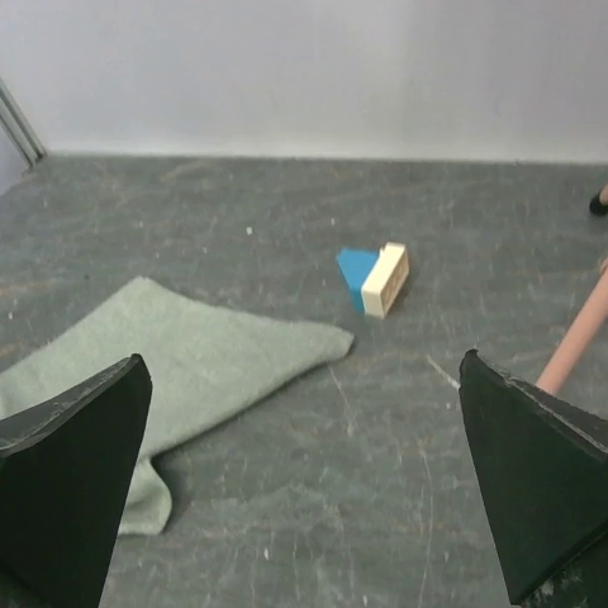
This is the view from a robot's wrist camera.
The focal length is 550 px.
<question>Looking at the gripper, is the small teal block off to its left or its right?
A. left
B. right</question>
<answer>B</answer>
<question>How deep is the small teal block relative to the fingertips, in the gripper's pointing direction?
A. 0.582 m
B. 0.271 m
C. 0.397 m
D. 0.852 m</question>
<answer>B</answer>
